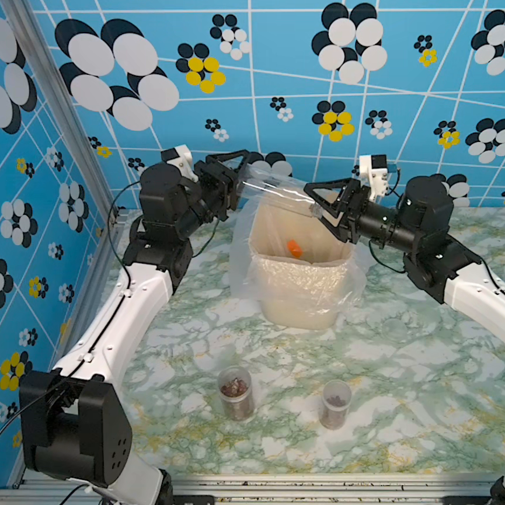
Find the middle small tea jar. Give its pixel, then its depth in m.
(335, 404), 0.770 m
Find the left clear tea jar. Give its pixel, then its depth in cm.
(235, 382), 84.3 cm
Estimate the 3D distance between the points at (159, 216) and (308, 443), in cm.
53.8
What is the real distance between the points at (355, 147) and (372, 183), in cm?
44.9
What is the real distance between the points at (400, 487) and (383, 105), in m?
0.814
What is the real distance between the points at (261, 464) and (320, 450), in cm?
11.5
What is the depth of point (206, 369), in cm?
93.8
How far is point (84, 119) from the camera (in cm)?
103.8
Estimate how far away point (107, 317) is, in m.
0.505
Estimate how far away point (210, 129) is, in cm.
107.0
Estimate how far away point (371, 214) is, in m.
0.672
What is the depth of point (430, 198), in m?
0.591
